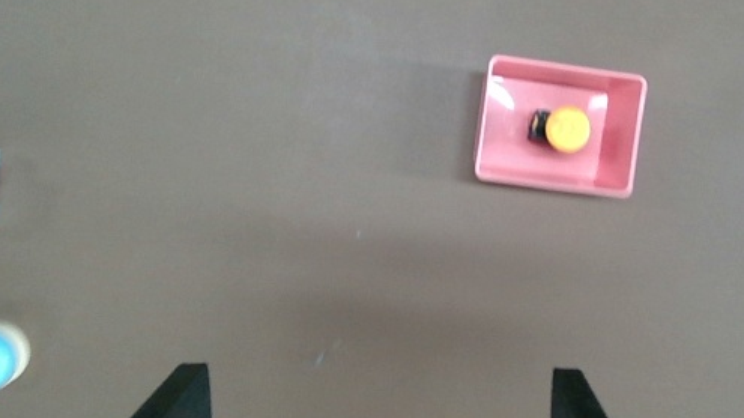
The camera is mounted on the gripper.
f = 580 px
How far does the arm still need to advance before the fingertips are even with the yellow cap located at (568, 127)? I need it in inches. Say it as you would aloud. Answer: Fourteen inches
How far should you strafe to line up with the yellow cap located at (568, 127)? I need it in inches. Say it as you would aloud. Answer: Right: five inches
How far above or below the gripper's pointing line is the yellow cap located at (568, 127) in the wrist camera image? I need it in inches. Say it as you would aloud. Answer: Up: two inches
